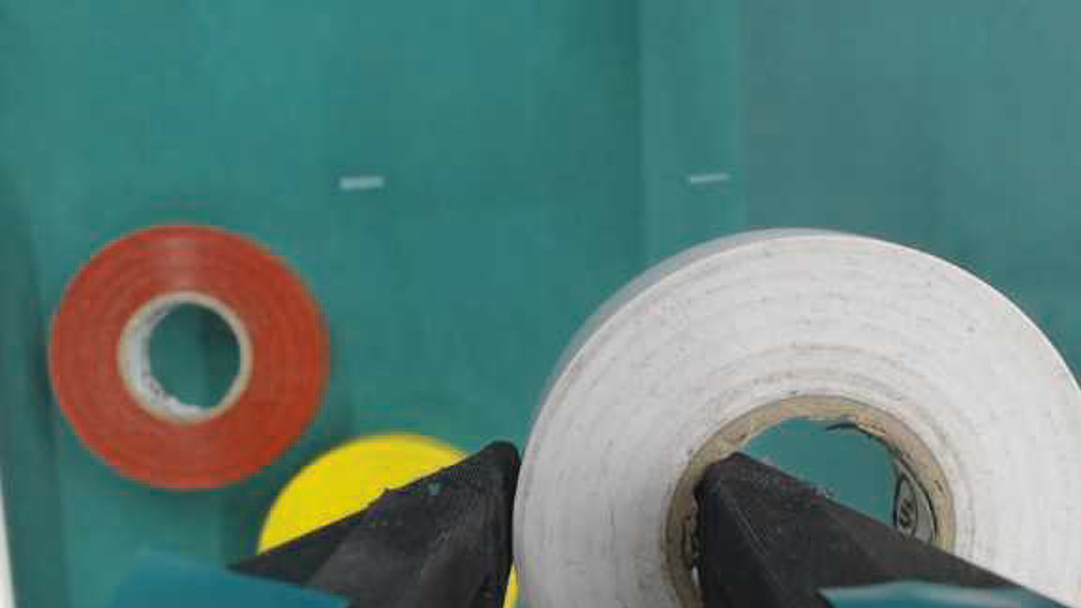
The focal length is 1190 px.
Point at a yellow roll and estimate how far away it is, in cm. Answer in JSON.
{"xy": [357, 481], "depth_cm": 34.7}
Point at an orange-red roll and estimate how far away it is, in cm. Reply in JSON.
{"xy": [188, 353], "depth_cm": 35.8}
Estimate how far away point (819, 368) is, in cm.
14.4
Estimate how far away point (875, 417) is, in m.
0.147
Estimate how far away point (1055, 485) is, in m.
0.149
